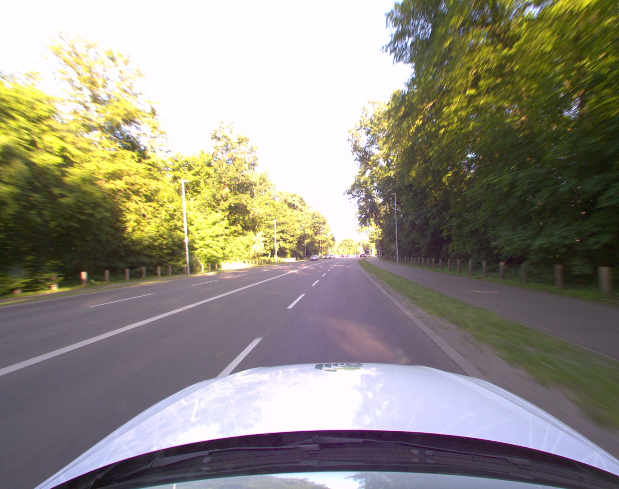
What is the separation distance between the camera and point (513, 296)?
28.4 ft

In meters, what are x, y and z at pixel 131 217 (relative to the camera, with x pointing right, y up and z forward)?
(-12.55, 1.89, 22.19)

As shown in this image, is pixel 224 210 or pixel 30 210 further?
pixel 224 210

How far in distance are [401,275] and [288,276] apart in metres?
8.01

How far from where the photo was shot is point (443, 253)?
25758 mm

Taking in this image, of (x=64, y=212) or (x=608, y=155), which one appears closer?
(x=608, y=155)

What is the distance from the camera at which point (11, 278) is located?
14.5 m

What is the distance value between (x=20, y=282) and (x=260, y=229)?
157ft

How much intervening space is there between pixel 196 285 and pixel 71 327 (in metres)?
9.15

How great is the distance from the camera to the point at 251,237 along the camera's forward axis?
52.5 meters

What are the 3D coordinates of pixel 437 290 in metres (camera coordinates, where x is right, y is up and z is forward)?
(5.09, -1.79, 11.14)

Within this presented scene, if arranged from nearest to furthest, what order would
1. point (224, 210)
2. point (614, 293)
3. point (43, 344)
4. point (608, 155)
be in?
point (43, 344) → point (608, 155) → point (614, 293) → point (224, 210)

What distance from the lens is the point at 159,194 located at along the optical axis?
1117 inches

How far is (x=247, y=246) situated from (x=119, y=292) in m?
32.9

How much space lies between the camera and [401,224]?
1488 inches

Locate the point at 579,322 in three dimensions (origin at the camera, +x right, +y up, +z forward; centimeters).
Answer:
(535, -153, 531)

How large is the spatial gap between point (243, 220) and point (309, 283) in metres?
44.5

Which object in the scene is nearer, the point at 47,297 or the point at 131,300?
the point at 131,300

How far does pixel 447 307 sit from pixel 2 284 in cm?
1857

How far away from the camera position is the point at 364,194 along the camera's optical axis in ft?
225

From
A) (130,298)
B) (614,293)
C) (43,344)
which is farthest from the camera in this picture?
(130,298)

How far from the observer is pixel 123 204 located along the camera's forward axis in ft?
75.6

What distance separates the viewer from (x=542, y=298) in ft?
26.2
